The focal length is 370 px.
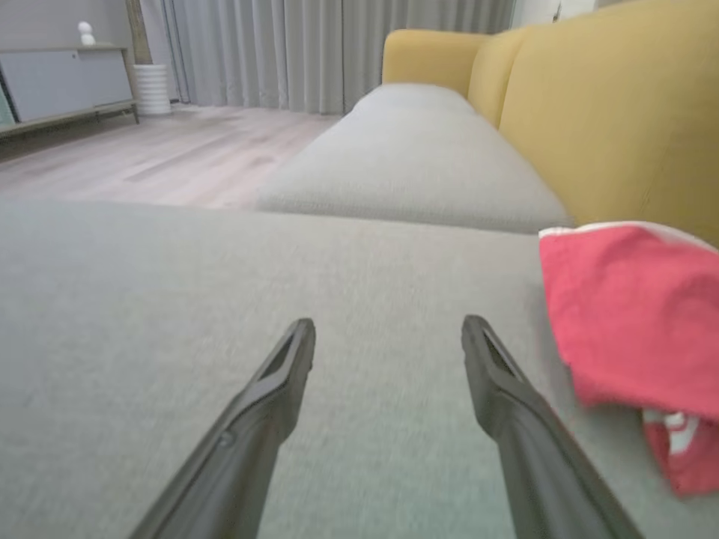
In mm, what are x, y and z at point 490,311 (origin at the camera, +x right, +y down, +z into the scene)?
(99, 31, 272)

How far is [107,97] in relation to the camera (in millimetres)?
2550

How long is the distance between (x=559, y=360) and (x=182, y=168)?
2049mm

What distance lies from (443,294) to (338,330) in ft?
0.305

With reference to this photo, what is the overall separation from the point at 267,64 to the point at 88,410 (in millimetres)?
3938

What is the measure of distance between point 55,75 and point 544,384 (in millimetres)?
2881

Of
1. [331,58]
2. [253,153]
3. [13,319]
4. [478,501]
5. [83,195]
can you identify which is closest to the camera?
[478,501]

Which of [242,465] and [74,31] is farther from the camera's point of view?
[74,31]

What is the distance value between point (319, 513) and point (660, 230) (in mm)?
286

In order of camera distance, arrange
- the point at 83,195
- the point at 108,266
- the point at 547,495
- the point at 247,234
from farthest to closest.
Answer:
the point at 83,195 → the point at 247,234 → the point at 108,266 → the point at 547,495

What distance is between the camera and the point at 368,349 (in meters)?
0.233

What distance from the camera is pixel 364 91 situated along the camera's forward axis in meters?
3.527

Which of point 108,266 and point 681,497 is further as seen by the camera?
point 108,266

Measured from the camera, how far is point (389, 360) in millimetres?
224

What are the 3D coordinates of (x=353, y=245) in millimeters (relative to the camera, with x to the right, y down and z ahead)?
(-6, -23, 361)

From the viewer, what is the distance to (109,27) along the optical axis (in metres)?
2.820

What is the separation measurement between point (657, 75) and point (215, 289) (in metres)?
0.621

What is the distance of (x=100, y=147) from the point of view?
2.247 m

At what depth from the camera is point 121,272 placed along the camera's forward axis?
30.5cm

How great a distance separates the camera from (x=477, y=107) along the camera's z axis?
6.360 feet

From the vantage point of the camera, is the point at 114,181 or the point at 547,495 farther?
the point at 114,181

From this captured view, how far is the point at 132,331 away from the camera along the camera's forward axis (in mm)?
244

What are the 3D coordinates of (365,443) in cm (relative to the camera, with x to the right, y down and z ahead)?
(0.3, 8.7, 17.9)
